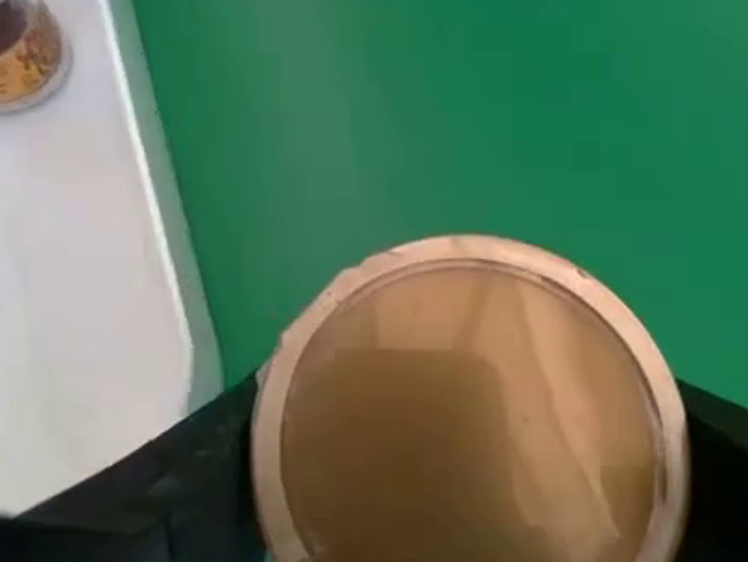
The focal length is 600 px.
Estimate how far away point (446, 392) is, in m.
0.08
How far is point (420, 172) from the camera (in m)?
0.22
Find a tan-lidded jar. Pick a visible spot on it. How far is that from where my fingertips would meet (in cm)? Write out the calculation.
Where the fingertips would meet: at (448, 394), depth ~ 10.9 cm
Tan-lidded jar: at (473, 450), depth ~ 7.8 cm
Forward = object depth - fingertip depth = 7.8 - 10.9 = -3.1 cm
Right of the fingertips ~ 0.0 cm
Down from the fingertips ~ 0.2 cm
Total distance = sqrt(forward**2 + right**2 + down**2) = sqrt((-3.1)**2 + 0.0**2 + 0.2**2) = 3.1 cm
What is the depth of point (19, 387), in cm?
18.2
